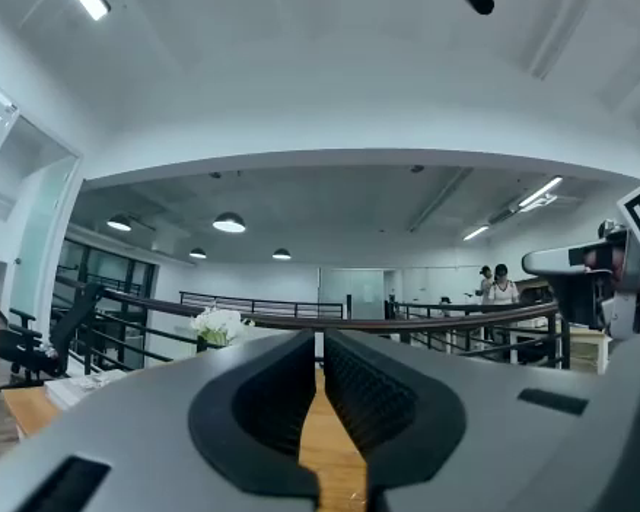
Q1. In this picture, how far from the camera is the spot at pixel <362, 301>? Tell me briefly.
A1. In camera coordinates, the spot at pixel <362, 301> has a depth of 20.7 ft.

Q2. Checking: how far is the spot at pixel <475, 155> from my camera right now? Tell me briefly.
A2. The depth of the spot at pixel <475, 155> is 4.5 ft.

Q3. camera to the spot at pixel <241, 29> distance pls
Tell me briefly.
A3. The depth of the spot at pixel <241, 29> is 5.1 ft.

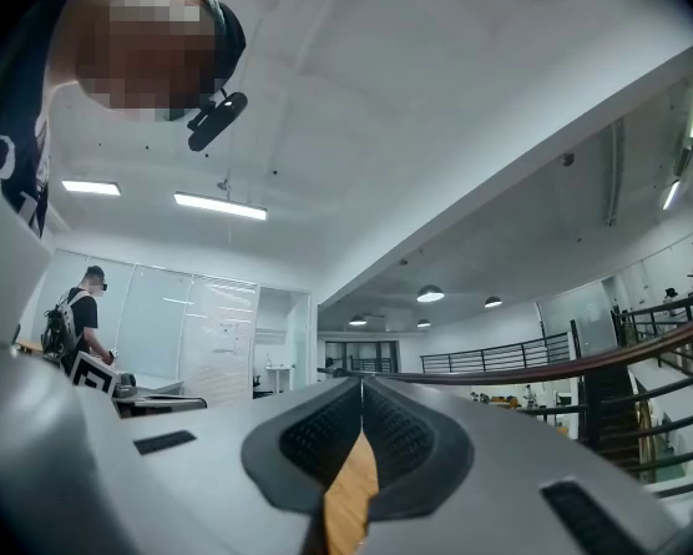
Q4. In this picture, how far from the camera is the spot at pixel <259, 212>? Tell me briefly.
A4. In camera coordinates, the spot at pixel <259, 212> has a depth of 7.4 ft.

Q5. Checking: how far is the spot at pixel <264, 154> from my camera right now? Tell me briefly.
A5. The depth of the spot at pixel <264, 154> is 7.7 ft.

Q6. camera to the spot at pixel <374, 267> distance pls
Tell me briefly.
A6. The depth of the spot at pixel <374, 267> is 7.0 ft.

